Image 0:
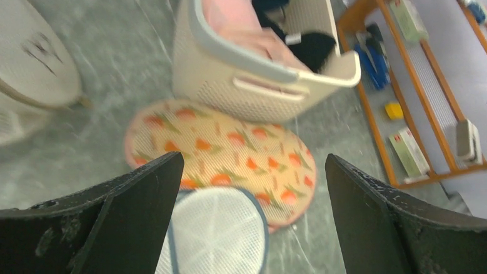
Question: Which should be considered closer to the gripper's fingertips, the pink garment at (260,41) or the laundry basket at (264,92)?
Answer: the laundry basket

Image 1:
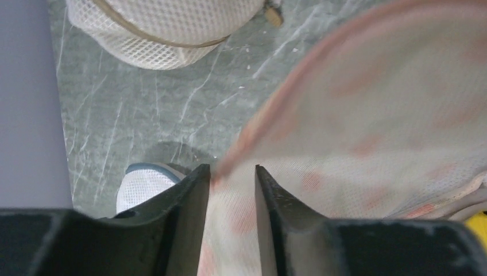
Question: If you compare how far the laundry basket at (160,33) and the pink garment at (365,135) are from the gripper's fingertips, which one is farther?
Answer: the pink garment

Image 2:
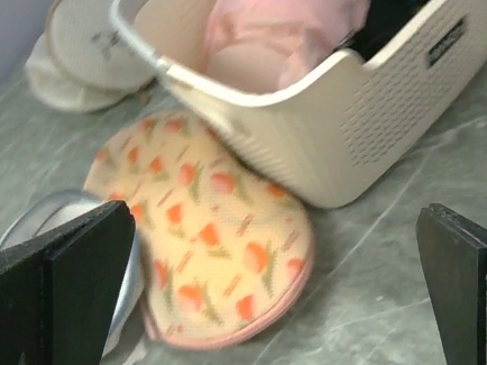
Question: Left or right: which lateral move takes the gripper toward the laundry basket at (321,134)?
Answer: right

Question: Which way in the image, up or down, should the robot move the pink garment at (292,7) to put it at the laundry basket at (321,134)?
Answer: down

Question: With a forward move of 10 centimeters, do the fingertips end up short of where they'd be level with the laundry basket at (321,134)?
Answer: yes

